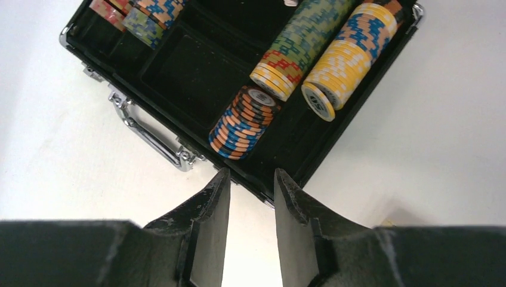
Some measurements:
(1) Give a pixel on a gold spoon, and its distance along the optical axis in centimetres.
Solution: No gold spoon in this image
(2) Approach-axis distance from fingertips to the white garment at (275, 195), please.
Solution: No white garment in this image
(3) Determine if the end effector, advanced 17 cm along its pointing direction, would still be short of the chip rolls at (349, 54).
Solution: No
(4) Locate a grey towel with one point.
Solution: No grey towel visible
